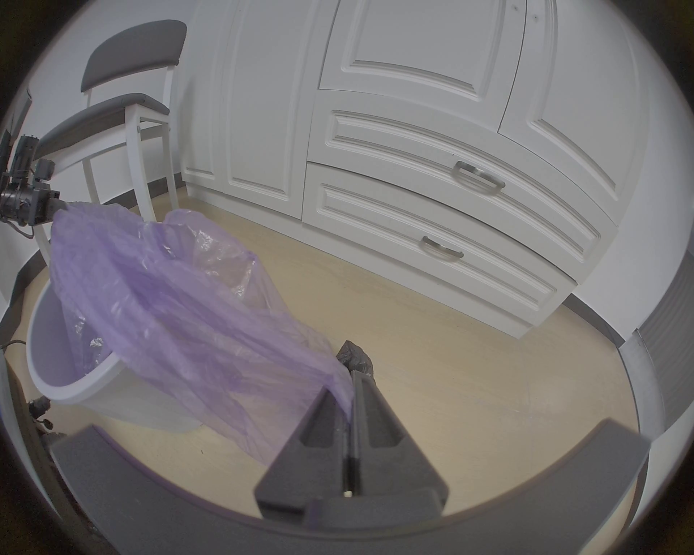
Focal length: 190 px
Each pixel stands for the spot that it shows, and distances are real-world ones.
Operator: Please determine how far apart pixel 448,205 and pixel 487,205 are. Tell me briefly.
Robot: The 3D distance between pixel 448,205 and pixel 487,205 comes to 8.5 cm.
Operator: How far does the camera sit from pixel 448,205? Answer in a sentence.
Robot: The estimated depth of pixel 448,205 from the camera is 36.2 cm.
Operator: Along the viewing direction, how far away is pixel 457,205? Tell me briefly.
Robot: The range from the camera to pixel 457,205 is 35.4 cm.
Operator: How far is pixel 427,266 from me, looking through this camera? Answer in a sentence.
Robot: From the viewpoint of this photo, pixel 427,266 is 46.9 cm away.
